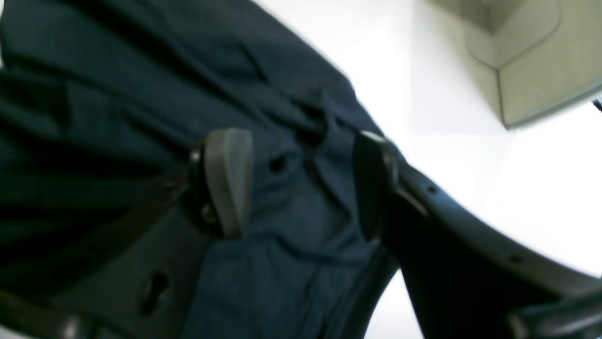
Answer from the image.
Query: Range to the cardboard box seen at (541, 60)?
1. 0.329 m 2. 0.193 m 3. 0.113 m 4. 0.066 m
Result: 1
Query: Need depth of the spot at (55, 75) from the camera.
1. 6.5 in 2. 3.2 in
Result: 1
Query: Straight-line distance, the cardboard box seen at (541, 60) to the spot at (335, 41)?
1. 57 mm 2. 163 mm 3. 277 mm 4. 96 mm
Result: 3
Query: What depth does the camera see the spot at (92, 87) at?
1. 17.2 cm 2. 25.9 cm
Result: 1
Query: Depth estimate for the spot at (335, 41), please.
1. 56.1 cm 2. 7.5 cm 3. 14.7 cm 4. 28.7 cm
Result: 4
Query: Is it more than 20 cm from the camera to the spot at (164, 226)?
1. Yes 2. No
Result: 2
